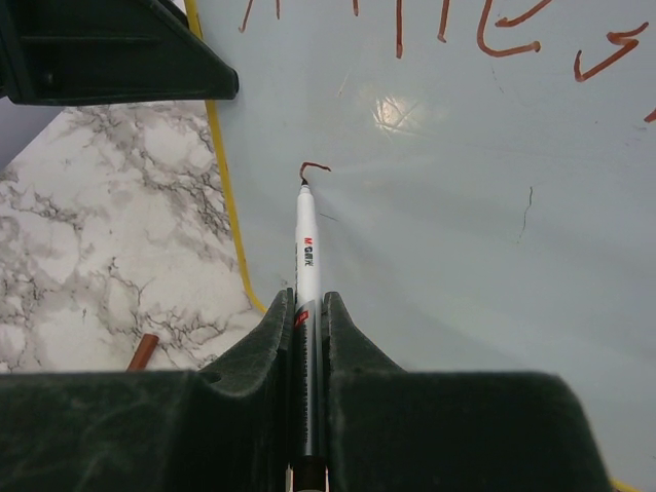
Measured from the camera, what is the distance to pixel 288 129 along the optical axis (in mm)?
185

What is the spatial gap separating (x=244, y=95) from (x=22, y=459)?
18.1 cm

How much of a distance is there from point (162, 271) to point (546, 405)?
0.366m

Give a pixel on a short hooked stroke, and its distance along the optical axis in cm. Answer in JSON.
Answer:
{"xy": [313, 164], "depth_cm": 18.9}

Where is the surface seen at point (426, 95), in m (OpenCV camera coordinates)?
(0.036, -0.055, 0.146)

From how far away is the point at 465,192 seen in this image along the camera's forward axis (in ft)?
0.523

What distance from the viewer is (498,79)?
13.0cm

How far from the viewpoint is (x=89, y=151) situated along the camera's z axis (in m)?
0.466

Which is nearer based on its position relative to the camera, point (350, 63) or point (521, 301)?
point (350, 63)

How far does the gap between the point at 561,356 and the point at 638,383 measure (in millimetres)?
29

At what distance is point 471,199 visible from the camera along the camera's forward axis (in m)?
0.160

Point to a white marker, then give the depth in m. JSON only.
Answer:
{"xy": [306, 247], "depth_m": 0.159}

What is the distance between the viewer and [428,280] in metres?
0.196

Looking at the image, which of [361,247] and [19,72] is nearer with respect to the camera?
[19,72]

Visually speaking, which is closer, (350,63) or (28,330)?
(350,63)

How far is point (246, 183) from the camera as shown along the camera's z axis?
22.1 cm

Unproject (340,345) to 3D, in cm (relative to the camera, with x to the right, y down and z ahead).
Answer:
(0.3, 2.3, 9.5)

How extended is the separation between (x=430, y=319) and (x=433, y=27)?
0.138 m

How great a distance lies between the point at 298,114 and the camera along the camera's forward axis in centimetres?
17.8
